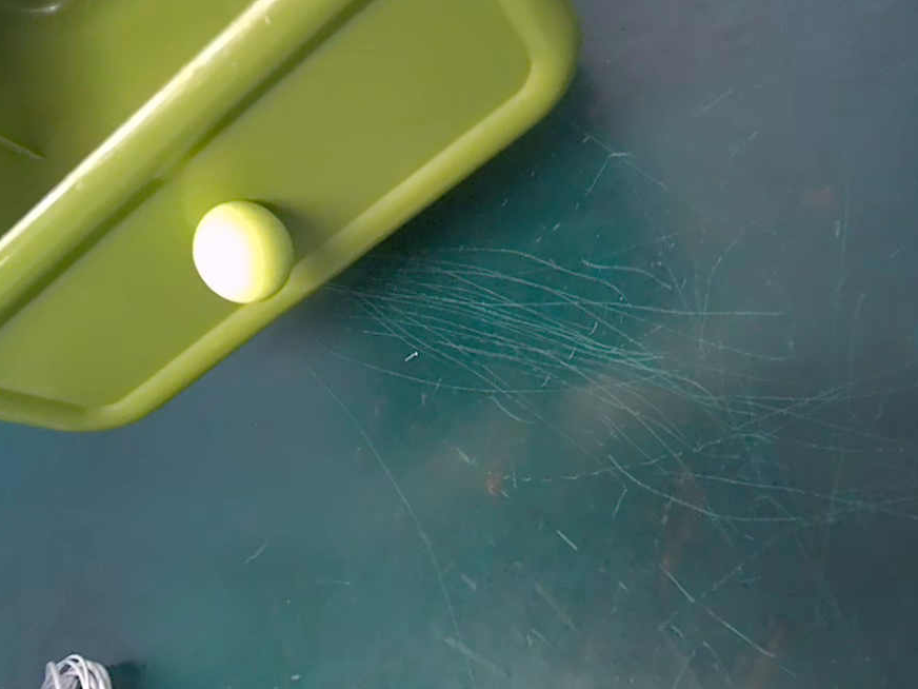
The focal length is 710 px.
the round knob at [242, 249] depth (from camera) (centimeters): 17.9
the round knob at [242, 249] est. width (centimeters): 2.4
